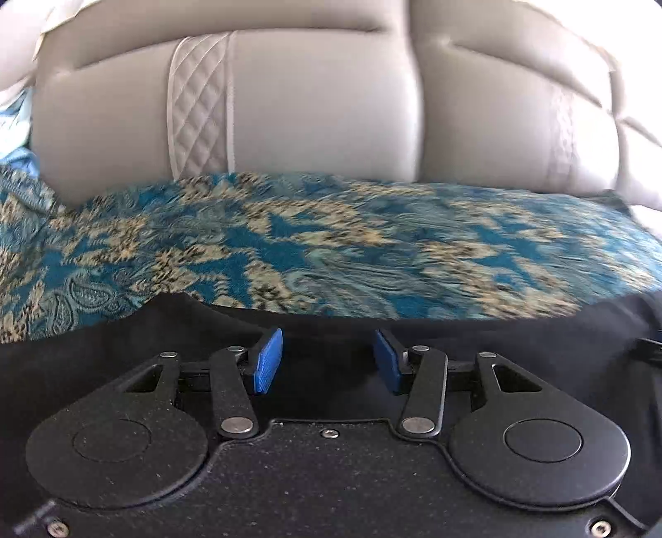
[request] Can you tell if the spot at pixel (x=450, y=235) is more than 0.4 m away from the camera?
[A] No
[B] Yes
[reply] A
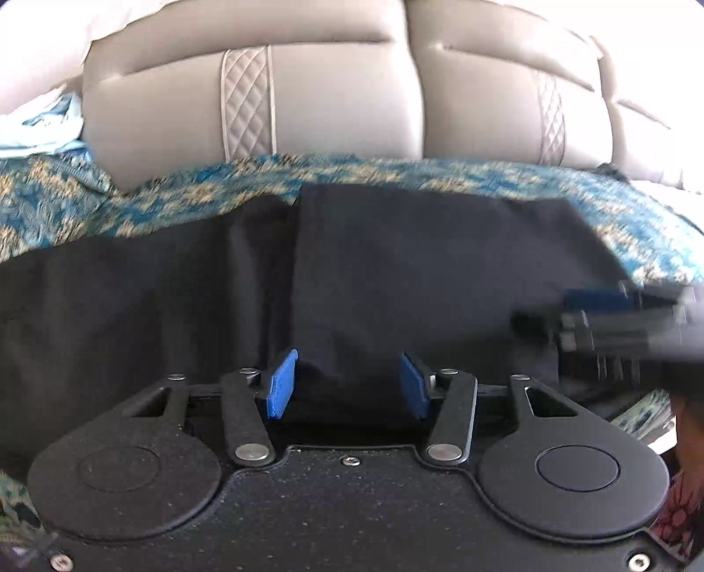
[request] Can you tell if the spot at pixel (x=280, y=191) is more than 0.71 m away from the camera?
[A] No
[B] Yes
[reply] A
